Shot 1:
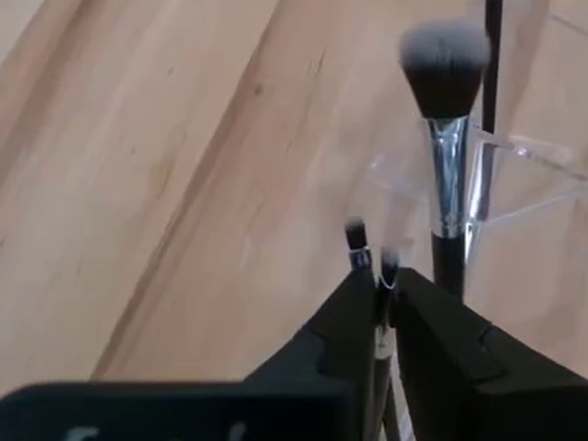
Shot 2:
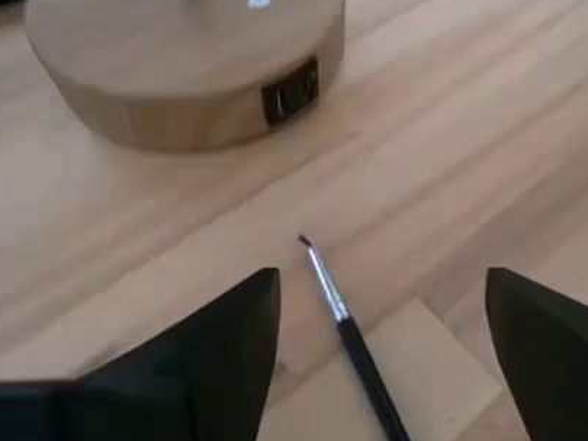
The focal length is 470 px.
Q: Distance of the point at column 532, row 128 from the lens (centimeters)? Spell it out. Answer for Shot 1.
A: twenty-four centimetres
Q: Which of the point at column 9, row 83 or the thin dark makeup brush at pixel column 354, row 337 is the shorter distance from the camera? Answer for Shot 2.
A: the thin dark makeup brush at pixel column 354, row 337
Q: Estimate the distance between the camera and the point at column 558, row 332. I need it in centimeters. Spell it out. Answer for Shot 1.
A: twenty-two centimetres
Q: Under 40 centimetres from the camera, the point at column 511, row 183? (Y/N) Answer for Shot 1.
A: Y
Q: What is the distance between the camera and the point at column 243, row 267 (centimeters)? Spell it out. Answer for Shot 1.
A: twenty-one centimetres
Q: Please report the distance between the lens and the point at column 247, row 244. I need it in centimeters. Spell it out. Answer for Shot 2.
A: eighteen centimetres
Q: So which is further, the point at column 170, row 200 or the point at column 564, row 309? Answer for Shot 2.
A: the point at column 170, row 200
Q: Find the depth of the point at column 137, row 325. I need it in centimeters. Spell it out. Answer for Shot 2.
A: sixteen centimetres
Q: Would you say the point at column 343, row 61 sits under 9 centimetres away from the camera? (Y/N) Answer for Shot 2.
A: N
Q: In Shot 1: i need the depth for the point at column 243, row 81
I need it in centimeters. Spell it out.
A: twenty-two centimetres
